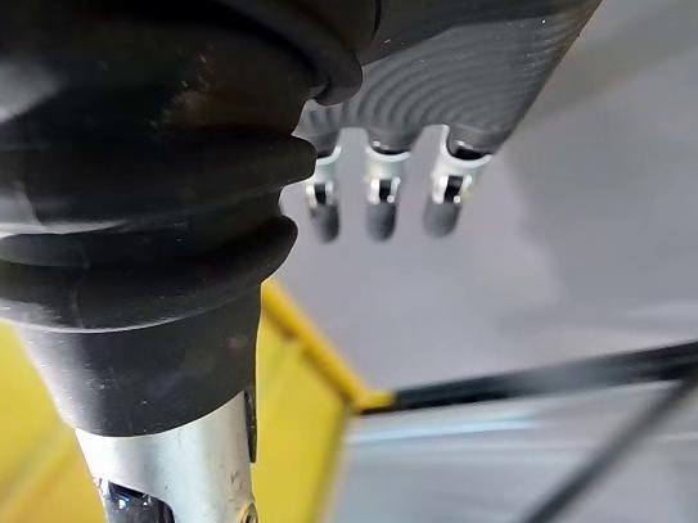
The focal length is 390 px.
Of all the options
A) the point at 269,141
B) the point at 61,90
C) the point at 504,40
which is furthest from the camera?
the point at 504,40

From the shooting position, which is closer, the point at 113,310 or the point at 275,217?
the point at 113,310

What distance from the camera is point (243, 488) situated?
3.73 inches

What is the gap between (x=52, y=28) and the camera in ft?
0.131

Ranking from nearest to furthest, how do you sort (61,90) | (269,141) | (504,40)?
1. (61,90)
2. (269,141)
3. (504,40)

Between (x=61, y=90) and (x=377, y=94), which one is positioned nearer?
(x=61, y=90)

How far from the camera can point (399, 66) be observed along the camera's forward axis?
105mm

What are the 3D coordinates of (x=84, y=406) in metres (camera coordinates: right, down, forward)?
(-0.050, 0.028, 0.070)

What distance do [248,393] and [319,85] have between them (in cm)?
6.9

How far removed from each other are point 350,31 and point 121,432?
0.089 metres

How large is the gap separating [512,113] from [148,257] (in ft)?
0.380

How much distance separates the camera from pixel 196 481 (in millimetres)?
85

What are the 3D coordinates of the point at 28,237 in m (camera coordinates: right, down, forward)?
(-0.046, -0.003, 0.054)

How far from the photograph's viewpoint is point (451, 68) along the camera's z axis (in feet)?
0.346

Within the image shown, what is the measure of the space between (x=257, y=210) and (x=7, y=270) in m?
0.040

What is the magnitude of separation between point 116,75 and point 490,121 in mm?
116

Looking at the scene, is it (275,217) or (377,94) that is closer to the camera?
(275,217)

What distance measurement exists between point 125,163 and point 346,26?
0.046 metres

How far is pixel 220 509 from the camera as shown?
0.295 feet

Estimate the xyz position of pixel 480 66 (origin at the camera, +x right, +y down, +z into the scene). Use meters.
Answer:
(0.034, -0.050, 0.105)

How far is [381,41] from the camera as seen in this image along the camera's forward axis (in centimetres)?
8.5

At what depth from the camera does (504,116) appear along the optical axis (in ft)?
0.424

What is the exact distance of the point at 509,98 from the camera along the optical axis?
0.119 metres
